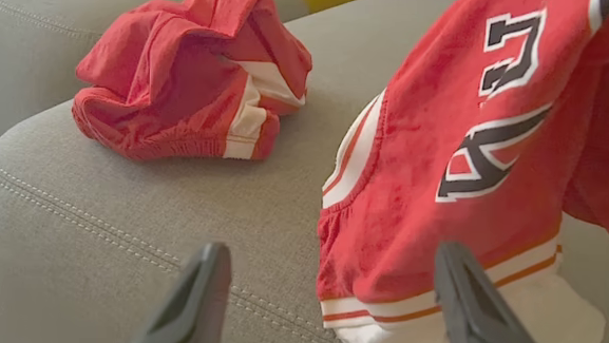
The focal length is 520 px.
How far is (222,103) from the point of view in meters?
0.39

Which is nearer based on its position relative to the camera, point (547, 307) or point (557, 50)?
point (557, 50)

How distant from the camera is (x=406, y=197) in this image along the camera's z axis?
0.22 meters

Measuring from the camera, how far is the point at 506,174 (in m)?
0.17

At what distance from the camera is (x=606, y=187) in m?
0.20

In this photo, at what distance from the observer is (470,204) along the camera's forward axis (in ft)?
0.59

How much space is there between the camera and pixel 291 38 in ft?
1.44

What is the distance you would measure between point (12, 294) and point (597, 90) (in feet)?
1.41

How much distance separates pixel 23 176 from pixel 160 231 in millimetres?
138

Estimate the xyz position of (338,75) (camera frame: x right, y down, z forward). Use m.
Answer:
(0.038, -0.105, 0.579)

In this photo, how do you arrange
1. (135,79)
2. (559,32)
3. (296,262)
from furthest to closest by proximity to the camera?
(135,79), (296,262), (559,32)

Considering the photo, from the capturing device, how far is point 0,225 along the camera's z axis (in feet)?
1.35

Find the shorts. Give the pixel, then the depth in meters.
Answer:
(192, 75), 0.395 meters

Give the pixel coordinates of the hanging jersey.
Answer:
(571, 63)

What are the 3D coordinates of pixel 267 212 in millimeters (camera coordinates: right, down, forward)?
(-26, 30, 371)

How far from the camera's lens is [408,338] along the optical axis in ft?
0.81

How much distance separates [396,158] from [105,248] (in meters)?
0.23

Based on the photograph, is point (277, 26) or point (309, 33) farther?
point (309, 33)
